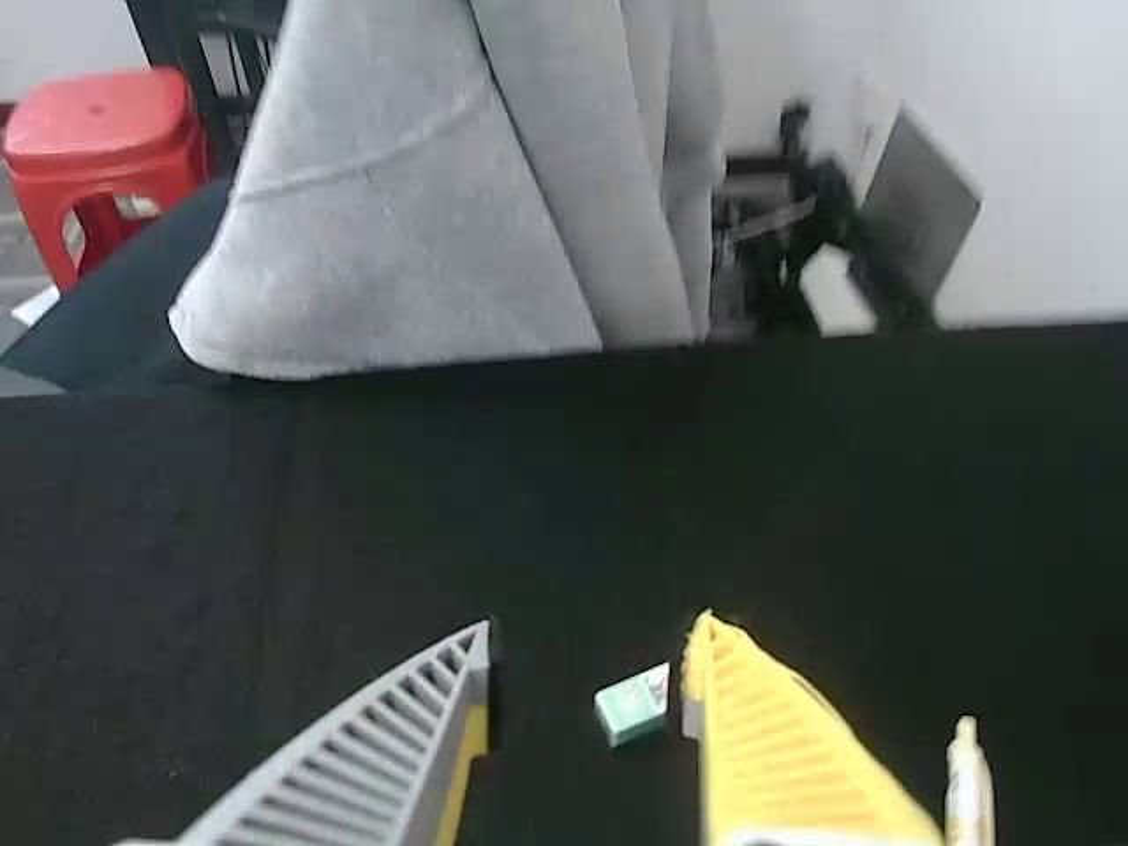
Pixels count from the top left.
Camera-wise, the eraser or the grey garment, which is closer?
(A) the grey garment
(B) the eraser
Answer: B
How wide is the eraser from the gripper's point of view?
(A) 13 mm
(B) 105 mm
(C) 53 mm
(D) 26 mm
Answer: D
